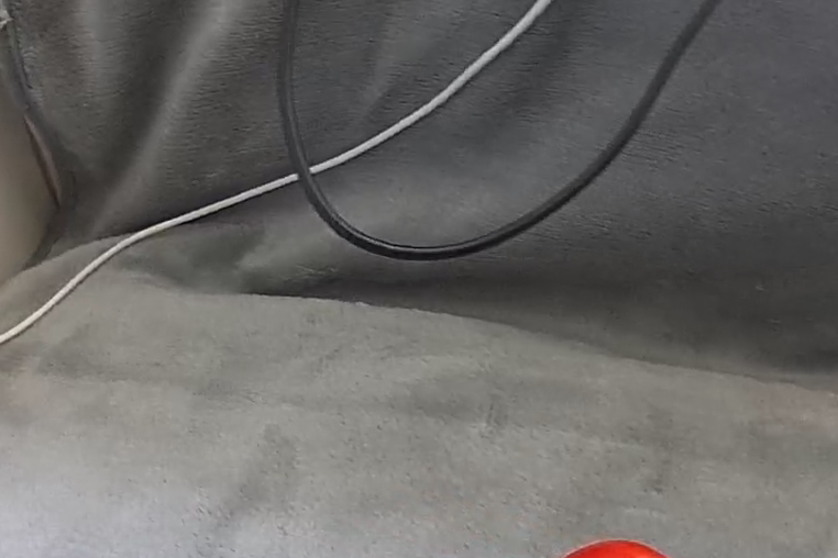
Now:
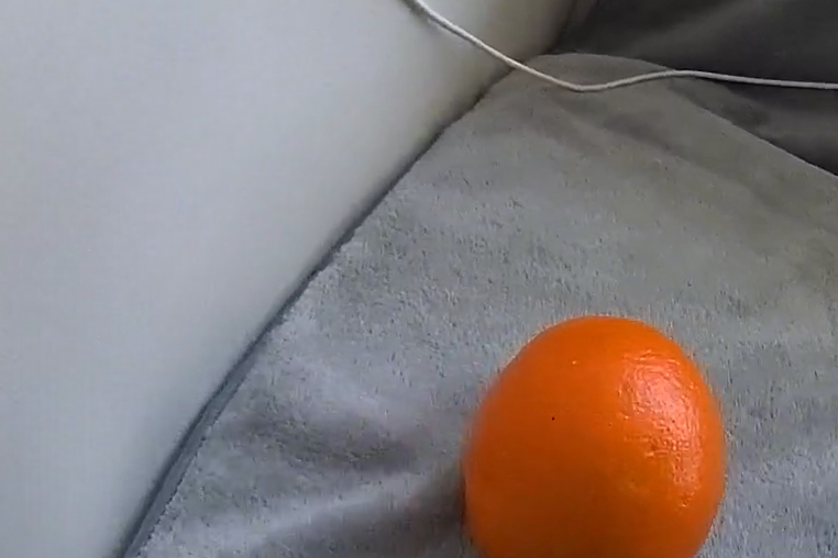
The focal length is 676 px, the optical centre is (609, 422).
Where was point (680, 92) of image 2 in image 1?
[132, 269]
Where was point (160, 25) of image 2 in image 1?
out of view
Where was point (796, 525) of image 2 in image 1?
out of view
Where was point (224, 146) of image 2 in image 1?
out of view
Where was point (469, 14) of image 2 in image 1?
out of view
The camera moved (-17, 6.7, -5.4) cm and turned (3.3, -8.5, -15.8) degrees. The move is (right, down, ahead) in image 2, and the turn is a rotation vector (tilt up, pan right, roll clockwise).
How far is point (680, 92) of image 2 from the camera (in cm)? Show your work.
In image 1: (132, 269)
Lens distortion: too large to triangulate
Depth ≈ 30.0 cm
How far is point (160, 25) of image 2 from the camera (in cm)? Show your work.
In image 1: out of view, so can't triangulate
Depth ≈ 8.7 cm
